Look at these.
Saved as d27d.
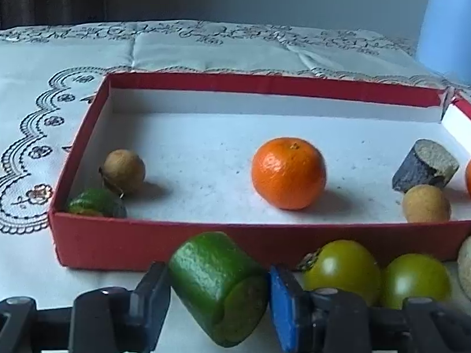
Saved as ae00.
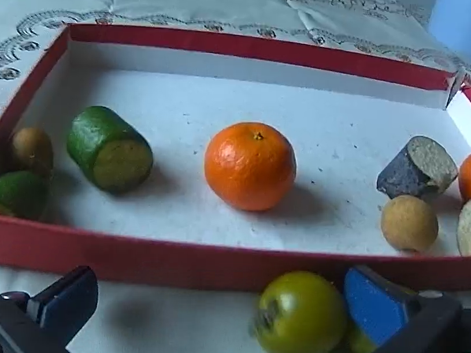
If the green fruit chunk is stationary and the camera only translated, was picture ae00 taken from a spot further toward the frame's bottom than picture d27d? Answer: yes
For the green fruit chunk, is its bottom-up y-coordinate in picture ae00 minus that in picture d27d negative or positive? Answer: positive
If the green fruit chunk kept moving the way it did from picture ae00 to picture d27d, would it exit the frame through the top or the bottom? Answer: the bottom
